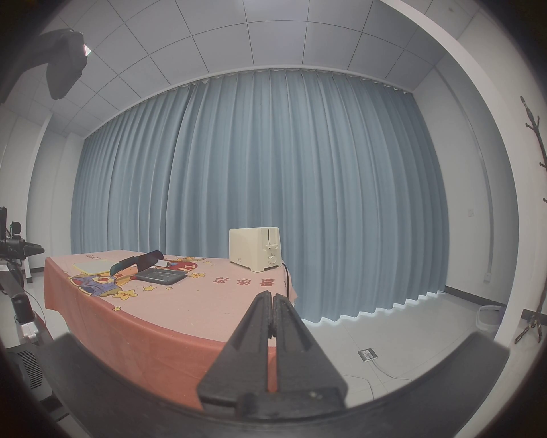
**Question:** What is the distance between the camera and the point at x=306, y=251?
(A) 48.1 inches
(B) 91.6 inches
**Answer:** A

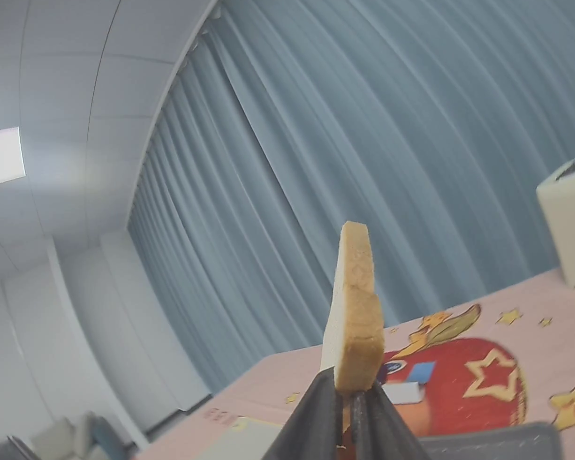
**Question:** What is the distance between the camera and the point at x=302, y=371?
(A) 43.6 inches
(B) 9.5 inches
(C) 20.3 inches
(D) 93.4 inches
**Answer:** C

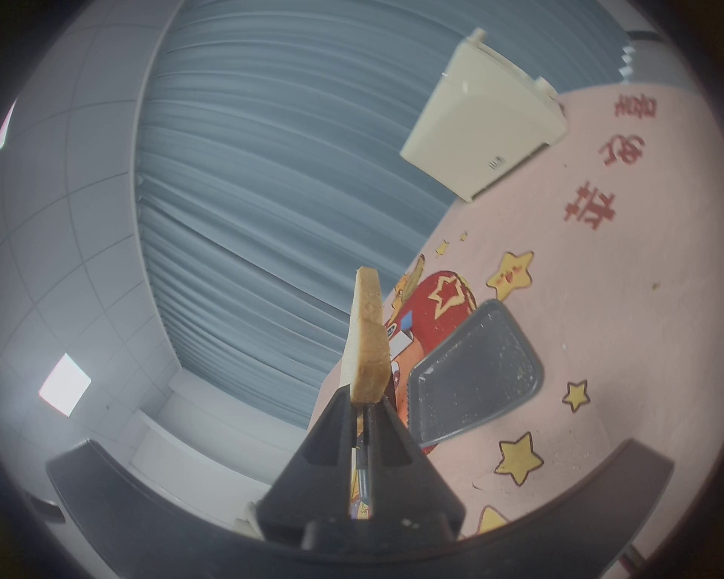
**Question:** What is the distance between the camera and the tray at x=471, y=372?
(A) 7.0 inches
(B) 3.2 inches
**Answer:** A

